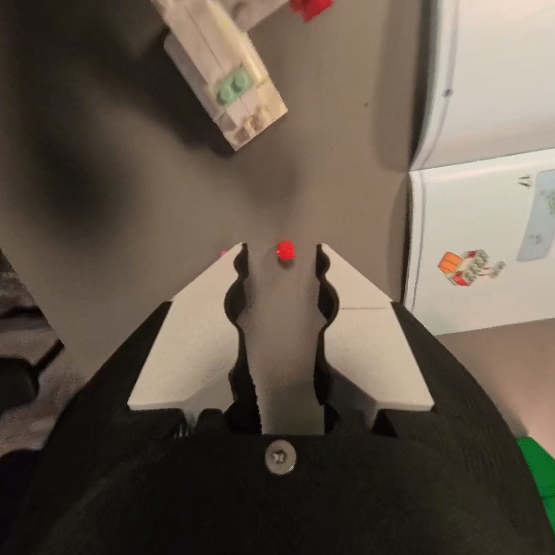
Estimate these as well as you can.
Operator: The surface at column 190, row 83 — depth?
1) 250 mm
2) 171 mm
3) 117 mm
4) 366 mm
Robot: 3
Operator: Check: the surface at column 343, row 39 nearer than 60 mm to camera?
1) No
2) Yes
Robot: 1
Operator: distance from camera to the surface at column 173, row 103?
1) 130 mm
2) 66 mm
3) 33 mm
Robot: 1
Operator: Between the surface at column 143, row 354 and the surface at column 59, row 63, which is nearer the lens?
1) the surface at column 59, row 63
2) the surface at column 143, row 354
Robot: 2
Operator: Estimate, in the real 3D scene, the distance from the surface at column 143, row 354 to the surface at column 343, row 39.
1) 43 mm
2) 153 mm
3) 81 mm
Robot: 2
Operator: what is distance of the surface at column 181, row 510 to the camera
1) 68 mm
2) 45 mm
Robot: 2
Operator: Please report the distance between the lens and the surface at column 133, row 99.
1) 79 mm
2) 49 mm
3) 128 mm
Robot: 3
